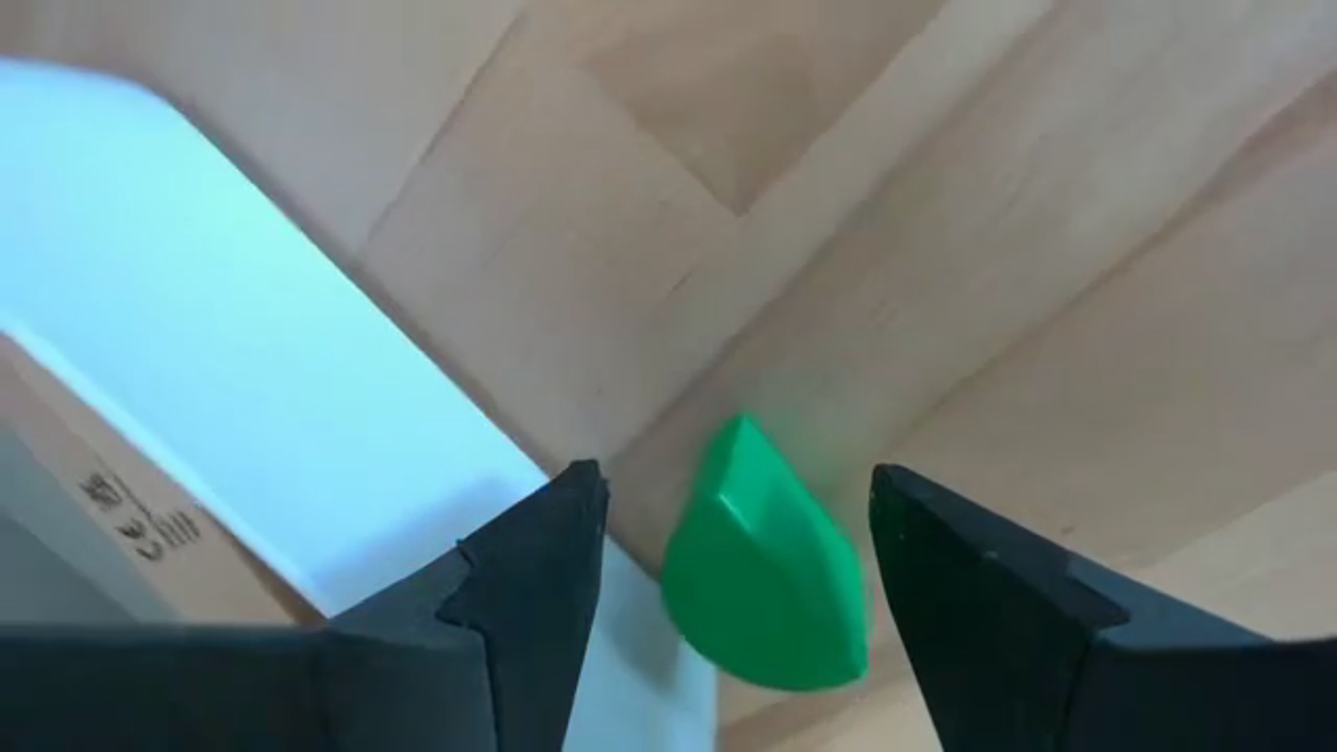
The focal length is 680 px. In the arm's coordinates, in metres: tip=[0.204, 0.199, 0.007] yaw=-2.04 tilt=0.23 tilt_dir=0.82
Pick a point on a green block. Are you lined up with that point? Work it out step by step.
Green block: pixel (771, 565)
Going straight down, the gripper lands at: (737, 501)
Error right in the image ≈ 0.007 m
Error up in the image ≈ -0.008 m
Image right, in the arm's axes = (cos(yaw), sin(yaw)) = (cos(-2.04), sin(-2.04)) = (-0.452, -0.892)
Image up, in the arm's axes = (-sin(yaw), cos(yaw)) = (0.892, -0.452)
Move = error right · image right + error up · image up = 0.007 · (-0.452, -0.892) + (-0.008) · (0.892, -0.452) = (-0.010, -0.003) m
Goal = tip + move = (0.204, 0.199) + (-0.010, -0.003) = (0.194, 0.196) m
Length of the move = √((-0.010)² + (-0.003)²) = 0.010 m
Lined up (within 0.02 m)? 0.010 < 0.02, so yes
